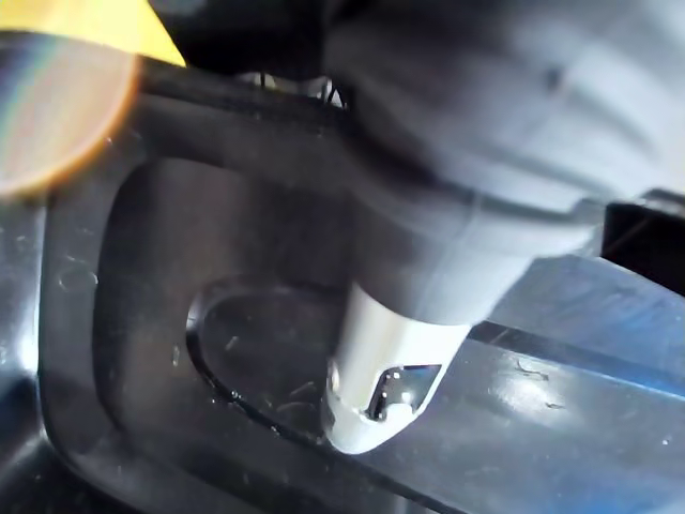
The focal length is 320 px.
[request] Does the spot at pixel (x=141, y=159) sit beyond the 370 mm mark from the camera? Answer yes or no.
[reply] No.
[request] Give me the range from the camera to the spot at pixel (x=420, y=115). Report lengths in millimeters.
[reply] 65 mm.
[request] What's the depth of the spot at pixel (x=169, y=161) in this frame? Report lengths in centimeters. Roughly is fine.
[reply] 18 cm.
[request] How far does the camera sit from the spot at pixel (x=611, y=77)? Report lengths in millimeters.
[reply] 63 mm.
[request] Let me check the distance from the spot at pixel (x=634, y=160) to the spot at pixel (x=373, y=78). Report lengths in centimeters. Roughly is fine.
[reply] 6 cm.
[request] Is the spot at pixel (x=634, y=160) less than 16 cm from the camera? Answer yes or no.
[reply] Yes.
